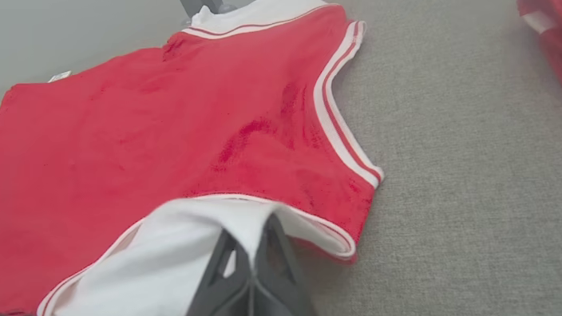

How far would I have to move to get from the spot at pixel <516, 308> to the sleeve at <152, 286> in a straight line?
14.7 cm
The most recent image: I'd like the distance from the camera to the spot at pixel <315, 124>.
25.0 cm
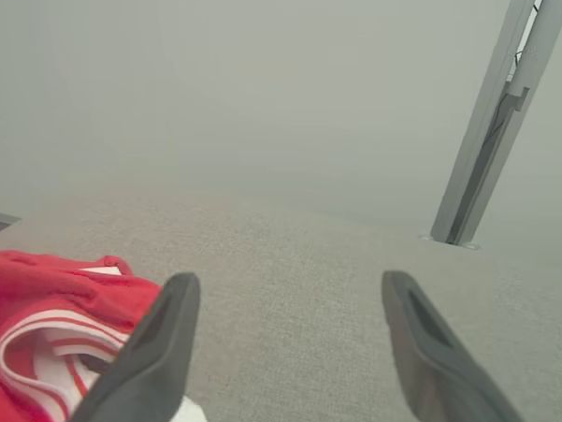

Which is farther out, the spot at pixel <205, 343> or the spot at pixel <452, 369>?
the spot at pixel <205, 343>
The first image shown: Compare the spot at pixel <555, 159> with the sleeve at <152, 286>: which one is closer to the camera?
the sleeve at <152, 286>
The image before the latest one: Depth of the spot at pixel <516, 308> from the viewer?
17.1 cm
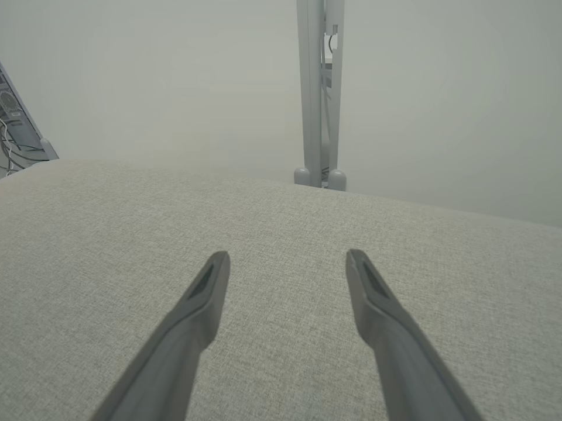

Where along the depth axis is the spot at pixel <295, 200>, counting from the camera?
32.6 cm
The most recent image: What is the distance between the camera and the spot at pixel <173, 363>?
6.4 cm
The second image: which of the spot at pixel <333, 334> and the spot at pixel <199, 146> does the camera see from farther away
the spot at pixel <199, 146>
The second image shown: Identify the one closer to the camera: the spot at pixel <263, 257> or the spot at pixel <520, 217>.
the spot at pixel <263, 257>
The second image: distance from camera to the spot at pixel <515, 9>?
61.4 cm
